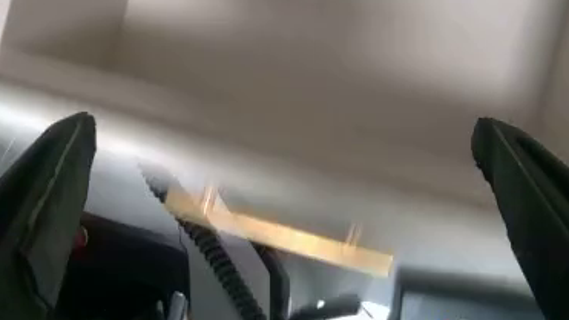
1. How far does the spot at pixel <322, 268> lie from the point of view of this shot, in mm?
I'd say 790 millimetres.
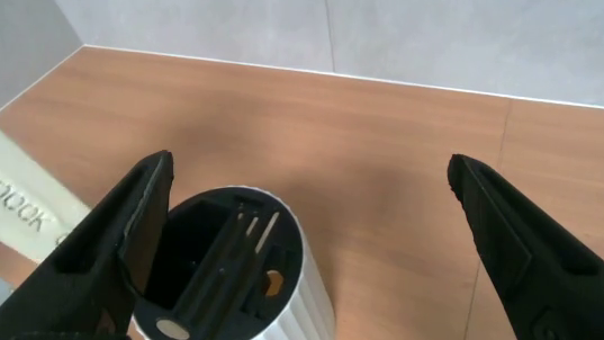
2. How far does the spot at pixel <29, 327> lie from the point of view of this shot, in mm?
I'd say 65 millimetres.
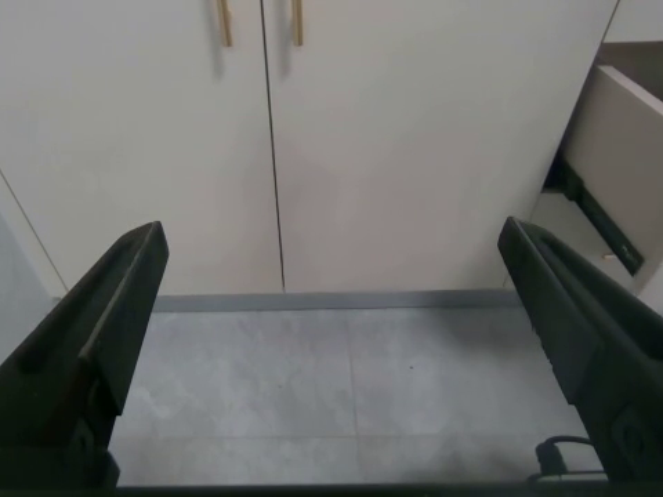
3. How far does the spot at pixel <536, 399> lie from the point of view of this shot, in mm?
I'd say 834 millimetres.
